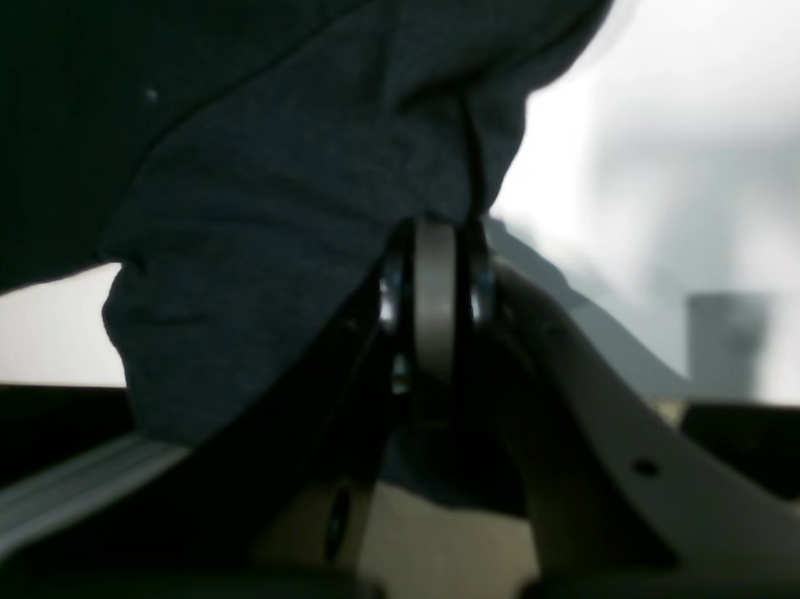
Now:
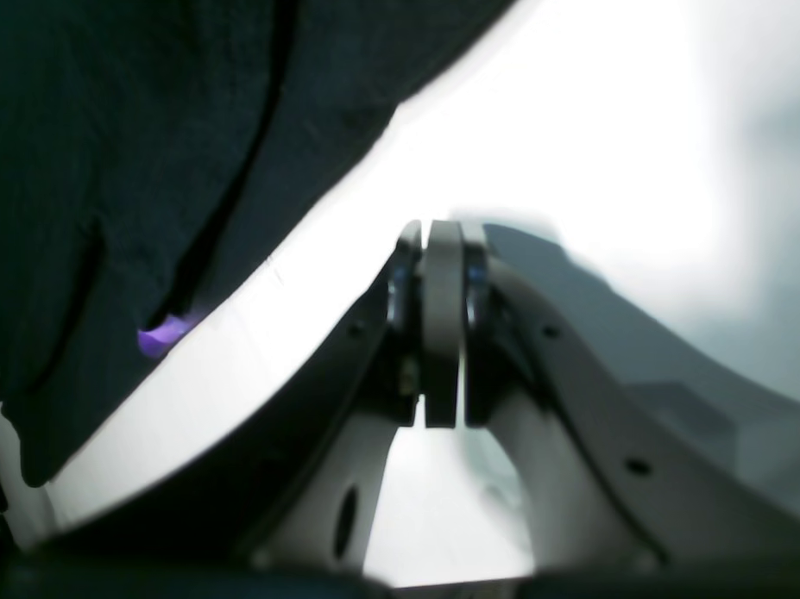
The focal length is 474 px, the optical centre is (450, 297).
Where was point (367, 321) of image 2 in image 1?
on the gripper
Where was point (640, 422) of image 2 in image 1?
on the gripper
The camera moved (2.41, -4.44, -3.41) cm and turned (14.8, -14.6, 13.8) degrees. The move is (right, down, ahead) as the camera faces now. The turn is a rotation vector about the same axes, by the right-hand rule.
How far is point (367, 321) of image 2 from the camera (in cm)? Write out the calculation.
Match in image 1: it moves with the camera, so can't triangulate
Estimated depth: about 8.7 cm
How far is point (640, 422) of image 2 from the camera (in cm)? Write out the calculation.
Match in image 1: it moves with the camera, so can't triangulate
Estimated depth: about 6.4 cm
